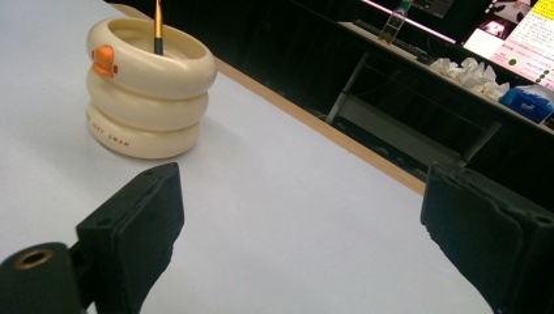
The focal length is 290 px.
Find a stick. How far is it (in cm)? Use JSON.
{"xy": [158, 25], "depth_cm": 24.7}
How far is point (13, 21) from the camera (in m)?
0.36
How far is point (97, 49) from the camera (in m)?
0.20
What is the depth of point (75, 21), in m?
0.43
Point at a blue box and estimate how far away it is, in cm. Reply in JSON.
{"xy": [529, 101], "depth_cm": 110.2}
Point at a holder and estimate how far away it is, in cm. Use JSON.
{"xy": [146, 89], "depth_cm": 21.7}
